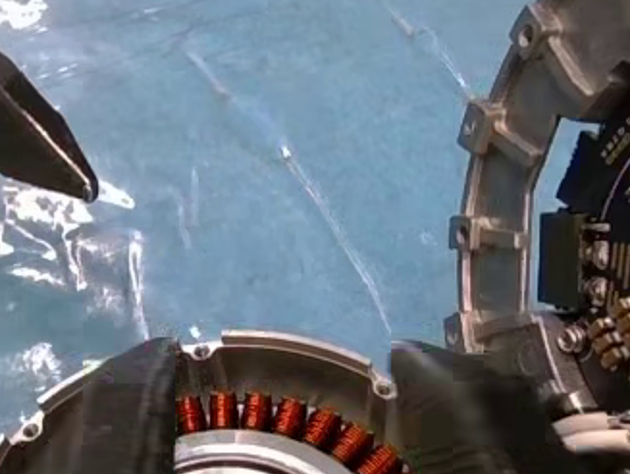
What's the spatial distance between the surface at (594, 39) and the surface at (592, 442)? 5.1 centimeters
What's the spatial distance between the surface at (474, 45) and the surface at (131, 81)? 11.0 centimeters
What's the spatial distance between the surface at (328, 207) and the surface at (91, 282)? 6.5 centimeters
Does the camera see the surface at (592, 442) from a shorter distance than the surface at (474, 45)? Yep
